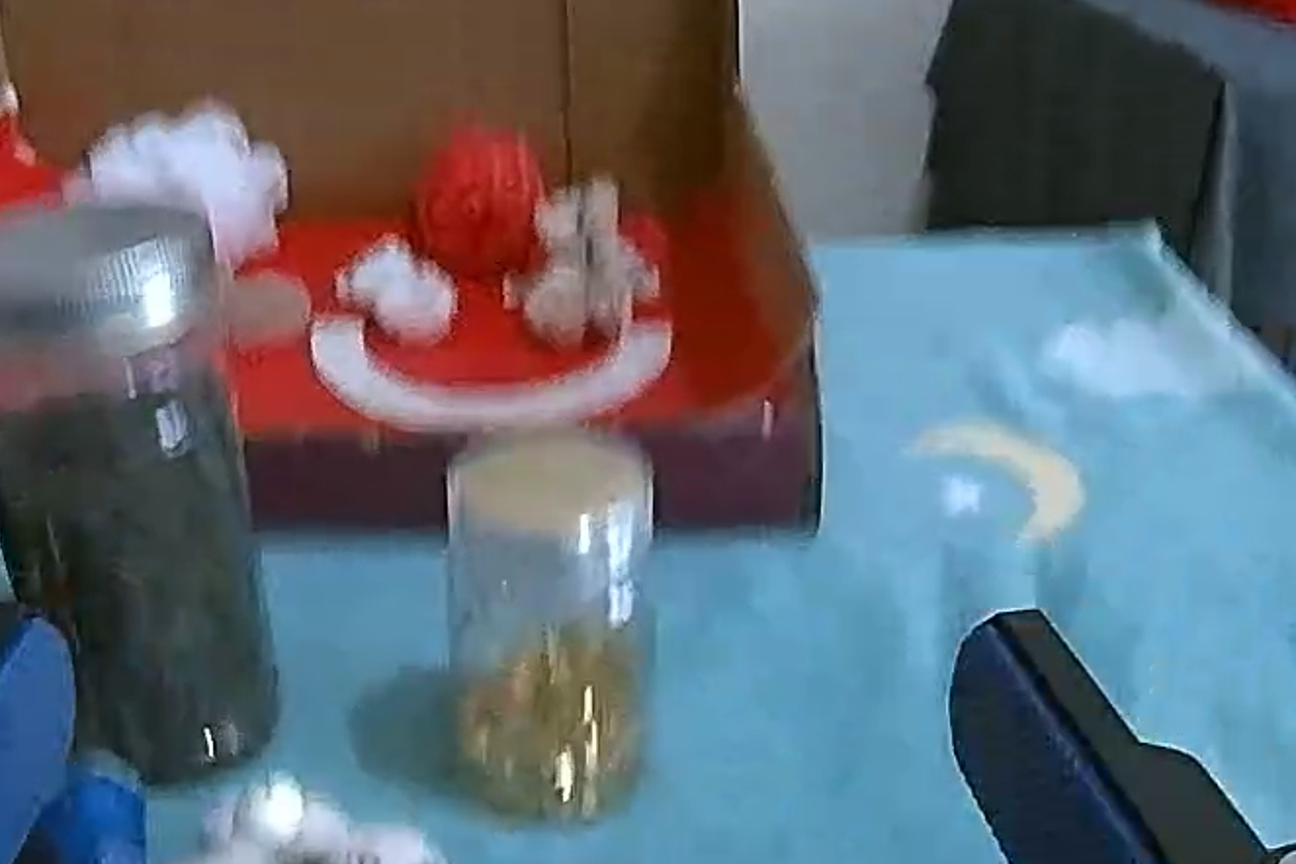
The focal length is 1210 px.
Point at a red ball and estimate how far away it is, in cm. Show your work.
Pixel: (475, 204)
Endpoints: (467, 282), (490, 132)
Span in the image = sqrt((490 - 467)^2 + (282 - 132)^2) = 152 px
Physical span: about 6.4 cm
Depth = focal length * physical span / span in the image = 1210 * 6.4 / 152 = 50.9 cm
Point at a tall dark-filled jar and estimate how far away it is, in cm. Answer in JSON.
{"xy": [85, 319], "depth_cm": 21.0}
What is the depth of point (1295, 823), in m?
0.210
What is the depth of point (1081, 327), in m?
0.453
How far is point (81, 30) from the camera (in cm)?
55.0
